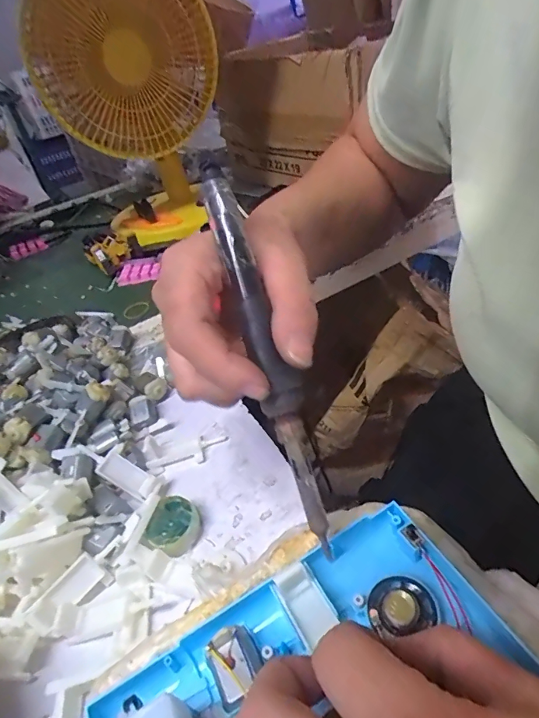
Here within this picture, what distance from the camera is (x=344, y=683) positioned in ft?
0.427

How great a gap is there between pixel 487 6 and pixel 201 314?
0.192 meters

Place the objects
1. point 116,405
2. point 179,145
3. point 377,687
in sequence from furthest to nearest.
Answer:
point 179,145 > point 116,405 > point 377,687

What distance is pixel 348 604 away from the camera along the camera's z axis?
0.195 m

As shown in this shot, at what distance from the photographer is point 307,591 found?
0.197 meters

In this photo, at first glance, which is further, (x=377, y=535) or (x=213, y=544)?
(x=213, y=544)

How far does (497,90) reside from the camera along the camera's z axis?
20.2 centimetres

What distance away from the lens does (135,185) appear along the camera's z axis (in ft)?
2.922

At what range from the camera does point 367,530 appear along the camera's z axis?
0.219 meters

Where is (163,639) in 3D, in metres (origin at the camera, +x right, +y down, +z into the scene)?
(-0.048, 0.127, 0.195)

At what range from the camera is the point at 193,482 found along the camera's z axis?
0.997ft

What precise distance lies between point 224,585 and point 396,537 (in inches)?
3.44

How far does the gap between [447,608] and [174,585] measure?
5.88 inches

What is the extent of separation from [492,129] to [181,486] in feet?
0.918

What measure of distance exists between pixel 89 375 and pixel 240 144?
52.2 centimetres

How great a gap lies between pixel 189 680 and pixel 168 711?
0.040 m

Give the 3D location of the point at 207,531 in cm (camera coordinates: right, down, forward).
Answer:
(-3.9, 10.9, 27.4)

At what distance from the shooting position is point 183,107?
1.816ft

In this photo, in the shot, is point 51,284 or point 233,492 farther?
point 51,284

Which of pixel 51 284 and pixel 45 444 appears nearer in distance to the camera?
pixel 45 444

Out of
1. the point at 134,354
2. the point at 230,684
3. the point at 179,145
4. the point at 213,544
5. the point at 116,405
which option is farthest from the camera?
the point at 179,145

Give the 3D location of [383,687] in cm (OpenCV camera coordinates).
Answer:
(3.3, 9.4, 12.3)

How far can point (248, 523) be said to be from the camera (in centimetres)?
27.2
